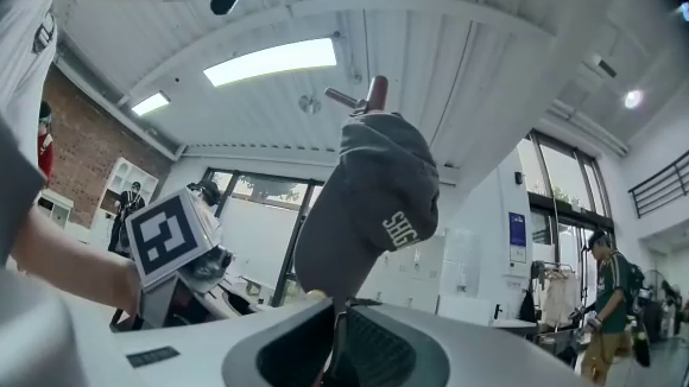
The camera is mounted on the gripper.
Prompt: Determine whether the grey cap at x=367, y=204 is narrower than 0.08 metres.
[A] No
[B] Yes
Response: A

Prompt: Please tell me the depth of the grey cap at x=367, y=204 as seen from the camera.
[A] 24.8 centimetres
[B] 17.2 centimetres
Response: B

